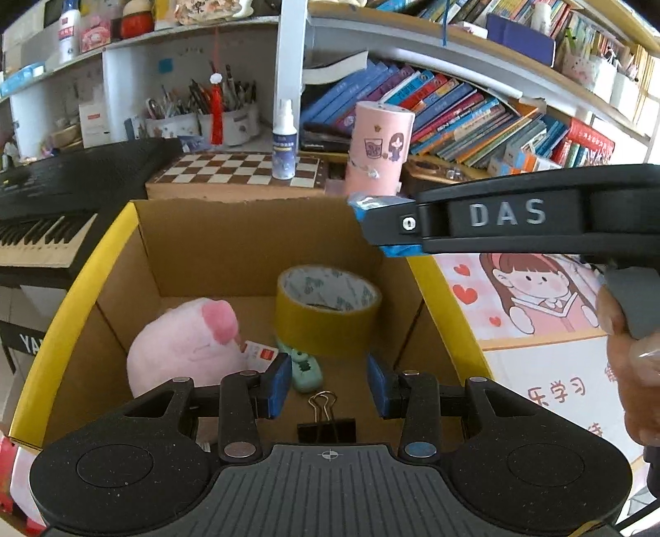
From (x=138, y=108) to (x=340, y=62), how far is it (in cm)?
50.1

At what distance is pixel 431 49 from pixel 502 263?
19.29 inches

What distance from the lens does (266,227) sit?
25.3cm

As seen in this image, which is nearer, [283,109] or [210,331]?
[210,331]

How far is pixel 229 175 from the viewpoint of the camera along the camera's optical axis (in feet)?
1.374

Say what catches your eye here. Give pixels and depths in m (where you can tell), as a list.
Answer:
- yellow-rimmed cardboard box [74, 306]: 0.138 m
- soft pink plush toy [186, 343]: 0.133 m
- black binder clip [326, 426]: 0.205 m
- glossy yellow tape roll [328, 310]

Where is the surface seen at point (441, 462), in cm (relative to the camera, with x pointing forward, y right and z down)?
(5.6, 2.4, 3.8)

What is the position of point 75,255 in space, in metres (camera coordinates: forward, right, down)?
(0.312, -0.350, -0.041)

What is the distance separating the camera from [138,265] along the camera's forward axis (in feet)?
0.767

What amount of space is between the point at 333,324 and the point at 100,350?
0.570ft

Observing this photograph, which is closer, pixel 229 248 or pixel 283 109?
pixel 229 248

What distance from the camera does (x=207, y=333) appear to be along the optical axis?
0.454 feet

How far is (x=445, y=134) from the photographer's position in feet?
1.838

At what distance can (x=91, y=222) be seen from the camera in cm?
35.6

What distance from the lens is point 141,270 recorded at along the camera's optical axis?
0.241 metres

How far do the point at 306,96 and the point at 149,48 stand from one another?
0.472 meters

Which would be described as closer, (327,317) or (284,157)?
(327,317)

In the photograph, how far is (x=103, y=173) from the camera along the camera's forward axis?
0.422 meters
